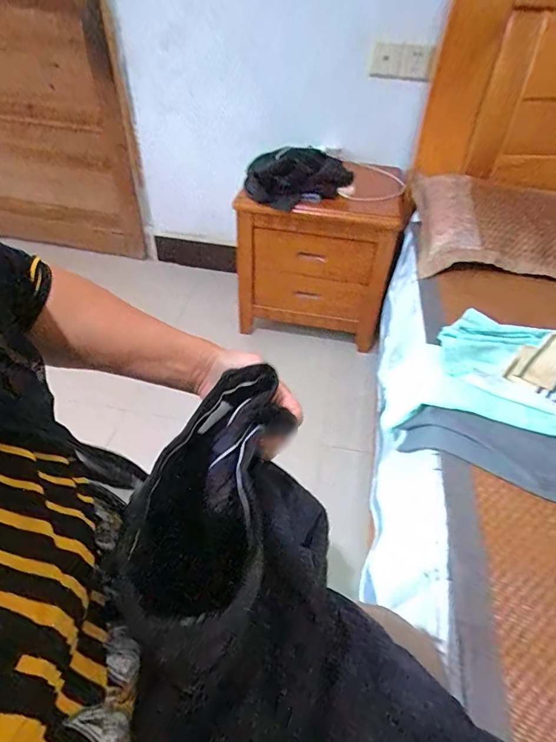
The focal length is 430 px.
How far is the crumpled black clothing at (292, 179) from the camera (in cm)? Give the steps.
Edge pixels: (245, 191), (343, 163)
Actual size ≈ 32.1 cm
Apparent size = √((343 − 245)² + (191 − 163)²) = 102 px
Depth = focal length × actual size ÷ apparent size = 430 × 32.1 ÷ 102 = 135.3 cm
